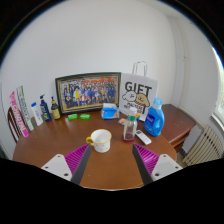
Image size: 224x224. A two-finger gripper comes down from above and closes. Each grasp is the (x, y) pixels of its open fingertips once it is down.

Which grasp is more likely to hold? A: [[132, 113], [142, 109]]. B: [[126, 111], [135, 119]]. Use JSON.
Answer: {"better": "B", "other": "finger_hits_object"}

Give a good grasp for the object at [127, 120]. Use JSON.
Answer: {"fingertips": [[126, 115], [137, 116]]}

